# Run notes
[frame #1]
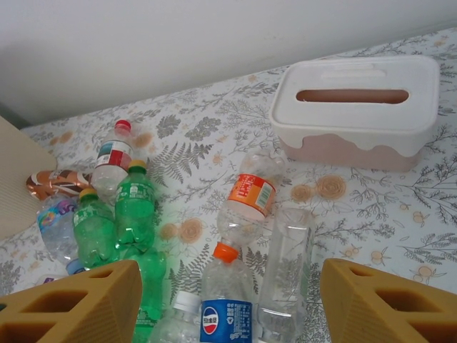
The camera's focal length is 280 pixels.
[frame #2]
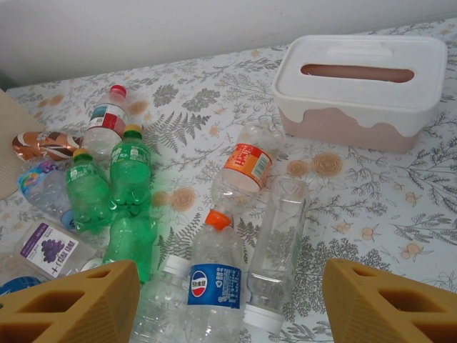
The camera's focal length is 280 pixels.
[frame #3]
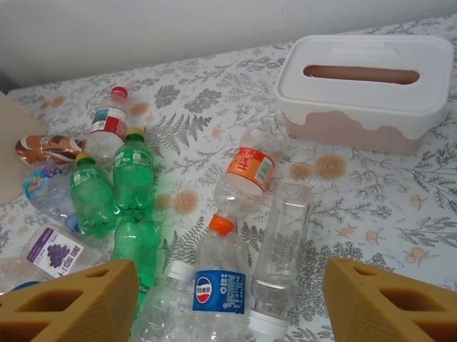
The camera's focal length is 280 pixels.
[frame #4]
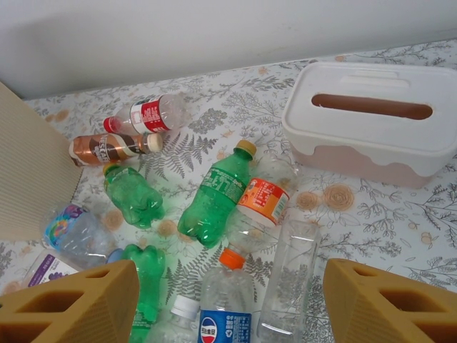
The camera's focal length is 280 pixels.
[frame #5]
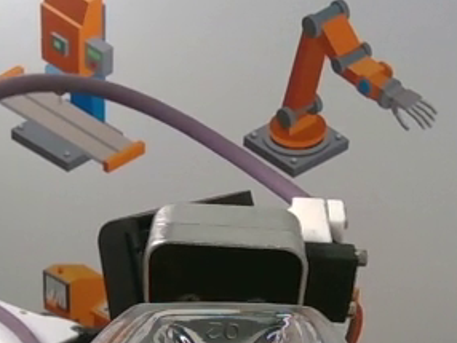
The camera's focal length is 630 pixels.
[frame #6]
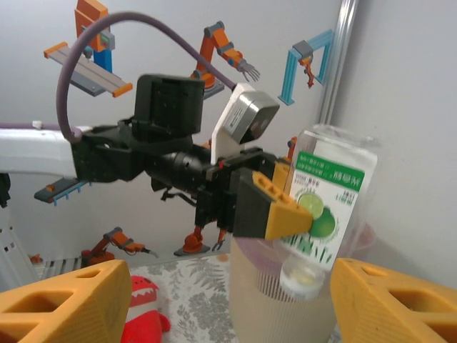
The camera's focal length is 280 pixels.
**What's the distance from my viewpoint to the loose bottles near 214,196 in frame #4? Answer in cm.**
37.0 centimeters

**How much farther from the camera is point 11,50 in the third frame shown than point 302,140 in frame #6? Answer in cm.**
49.6 centimeters

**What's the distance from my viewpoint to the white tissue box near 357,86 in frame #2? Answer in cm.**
33.6 centimeters

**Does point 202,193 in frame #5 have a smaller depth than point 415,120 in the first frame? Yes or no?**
no

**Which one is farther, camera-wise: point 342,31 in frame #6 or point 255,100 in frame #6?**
point 342,31 in frame #6

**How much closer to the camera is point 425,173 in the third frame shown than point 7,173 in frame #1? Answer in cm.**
17.9 centimeters

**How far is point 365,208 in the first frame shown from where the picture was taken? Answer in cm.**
35.8 centimeters

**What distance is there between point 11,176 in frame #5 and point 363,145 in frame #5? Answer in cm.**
41.2 centimeters

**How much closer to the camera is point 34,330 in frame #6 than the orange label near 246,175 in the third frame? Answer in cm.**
29.8 centimeters

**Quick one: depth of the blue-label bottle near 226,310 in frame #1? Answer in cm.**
29.8 centimeters

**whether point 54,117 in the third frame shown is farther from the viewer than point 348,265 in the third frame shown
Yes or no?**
yes

